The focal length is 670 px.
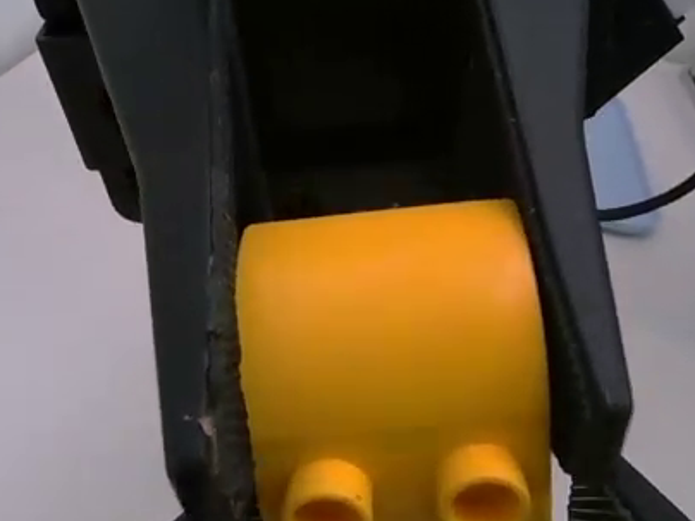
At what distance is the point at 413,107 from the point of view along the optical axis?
0.402 ft

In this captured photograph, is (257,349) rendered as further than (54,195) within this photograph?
No

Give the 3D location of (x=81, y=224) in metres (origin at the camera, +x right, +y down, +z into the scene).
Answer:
(-0.169, -0.024, 0.452)

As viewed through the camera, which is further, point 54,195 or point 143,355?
point 54,195

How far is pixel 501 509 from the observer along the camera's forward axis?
0.219ft

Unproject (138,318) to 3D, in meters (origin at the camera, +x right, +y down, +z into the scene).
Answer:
(-0.117, 0.033, 0.397)

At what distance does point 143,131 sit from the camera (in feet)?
0.25

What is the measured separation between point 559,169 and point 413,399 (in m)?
0.03

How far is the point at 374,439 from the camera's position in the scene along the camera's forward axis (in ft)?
0.21

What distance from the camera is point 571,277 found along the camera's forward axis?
0.07 metres

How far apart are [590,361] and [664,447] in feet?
1.19

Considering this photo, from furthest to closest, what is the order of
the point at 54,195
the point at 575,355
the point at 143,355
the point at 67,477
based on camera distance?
the point at 54,195, the point at 143,355, the point at 67,477, the point at 575,355

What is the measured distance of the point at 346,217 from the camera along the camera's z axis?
0.08 metres

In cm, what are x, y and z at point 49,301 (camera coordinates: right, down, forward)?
(-16.6, 2.3, 39.8)

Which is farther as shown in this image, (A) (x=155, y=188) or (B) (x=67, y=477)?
(B) (x=67, y=477)

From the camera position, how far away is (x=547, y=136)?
0.07m

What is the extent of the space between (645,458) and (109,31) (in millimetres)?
370

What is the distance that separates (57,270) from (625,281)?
0.39 metres

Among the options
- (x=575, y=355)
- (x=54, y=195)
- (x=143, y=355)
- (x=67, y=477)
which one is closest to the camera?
(x=575, y=355)

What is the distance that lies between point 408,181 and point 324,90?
0.080 feet

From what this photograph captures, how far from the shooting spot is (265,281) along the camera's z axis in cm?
6.9

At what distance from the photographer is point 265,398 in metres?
0.07

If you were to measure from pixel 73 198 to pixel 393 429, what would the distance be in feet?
1.48
